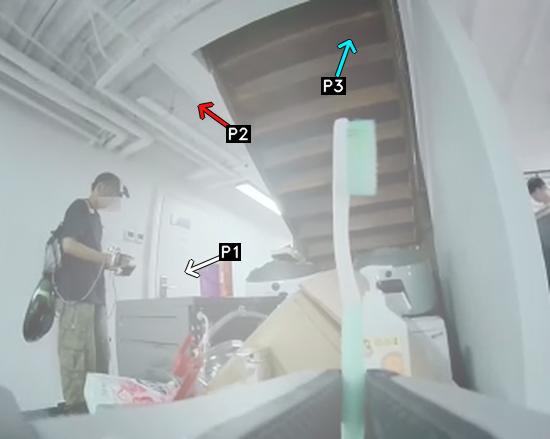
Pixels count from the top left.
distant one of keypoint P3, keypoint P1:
Keypoint P1
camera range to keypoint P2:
2.36 m
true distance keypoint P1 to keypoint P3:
2.82 m
